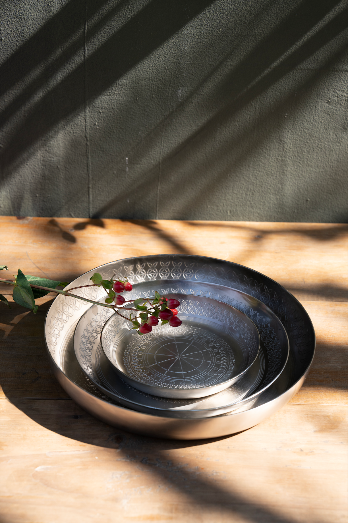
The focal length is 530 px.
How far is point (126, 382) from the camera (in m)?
0.505
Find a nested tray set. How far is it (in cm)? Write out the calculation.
Location: (189, 357)
Edges: (47, 349), (313, 346)
Apparent size = sqrt((313 - 47)**2 + (349 - 346)**2) = 266 px
True size ~ 27.7 cm
Depth = focal length * true size / apparent size = 530 * 27.7 / 266 = 55.2 cm
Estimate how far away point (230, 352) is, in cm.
56.1
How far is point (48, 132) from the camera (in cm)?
82.2
